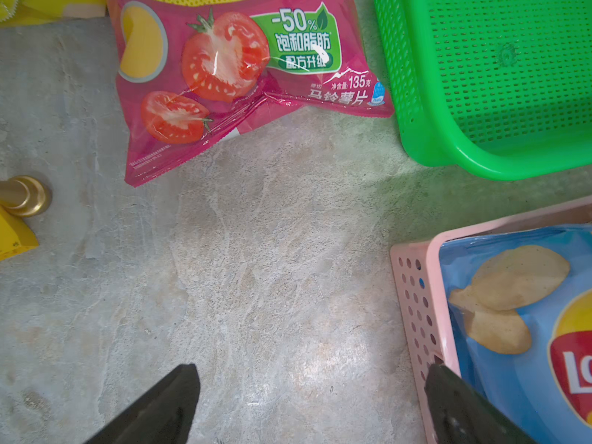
1. Advance the TCP 6.8 cm along its approach direction: would it remain short of the magenta bag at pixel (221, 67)?
Yes.
2. need to line the fingers up with the magenta bag, which way, left or right? Reply in plain English.
Should be left.
3. How far must I translate sideways so my jaws align with the green basket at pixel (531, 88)? Reply in plain English.
26.3 cm to the right, roughly.
4. How much farther forward along the approach axis is the green basket than the fingertips? Reply in plain English.
The green basket is 27.8 cm ahead.
